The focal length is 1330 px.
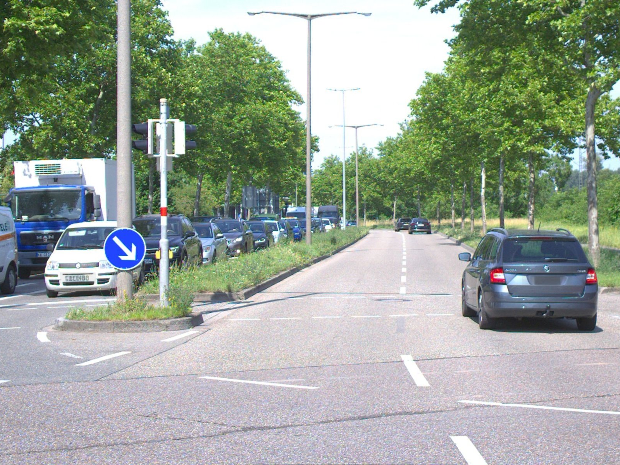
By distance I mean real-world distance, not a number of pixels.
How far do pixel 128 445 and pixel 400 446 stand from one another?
74.1 inches

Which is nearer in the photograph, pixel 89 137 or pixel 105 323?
pixel 105 323

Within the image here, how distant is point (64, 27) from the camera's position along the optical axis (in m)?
36.3

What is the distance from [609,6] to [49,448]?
2459 centimetres

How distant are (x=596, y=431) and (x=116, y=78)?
4483 centimetres

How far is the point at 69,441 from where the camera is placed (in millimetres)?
9444

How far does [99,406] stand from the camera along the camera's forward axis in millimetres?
11229

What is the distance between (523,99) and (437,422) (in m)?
41.6

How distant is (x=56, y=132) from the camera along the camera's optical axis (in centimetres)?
5036

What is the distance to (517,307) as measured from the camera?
1766 centimetres

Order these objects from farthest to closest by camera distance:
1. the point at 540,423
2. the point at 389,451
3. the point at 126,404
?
1. the point at 126,404
2. the point at 540,423
3. the point at 389,451

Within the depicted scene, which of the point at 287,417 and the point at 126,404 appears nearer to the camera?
the point at 287,417

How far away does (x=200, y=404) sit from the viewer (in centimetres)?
1138

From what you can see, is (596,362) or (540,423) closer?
(540,423)

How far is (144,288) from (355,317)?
28.1ft

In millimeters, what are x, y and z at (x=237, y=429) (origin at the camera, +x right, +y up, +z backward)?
(-542, -1458, -9925)

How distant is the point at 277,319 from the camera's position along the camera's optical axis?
2075 cm

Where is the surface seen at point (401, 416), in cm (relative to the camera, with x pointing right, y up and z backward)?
(73, -146, -1063)

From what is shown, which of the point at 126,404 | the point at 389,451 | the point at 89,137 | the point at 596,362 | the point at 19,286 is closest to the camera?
the point at 389,451

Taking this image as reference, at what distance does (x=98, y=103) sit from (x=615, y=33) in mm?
23671

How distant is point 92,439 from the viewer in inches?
373

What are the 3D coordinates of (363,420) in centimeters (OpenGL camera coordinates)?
(42, -146, -1039)

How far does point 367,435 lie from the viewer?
958 cm
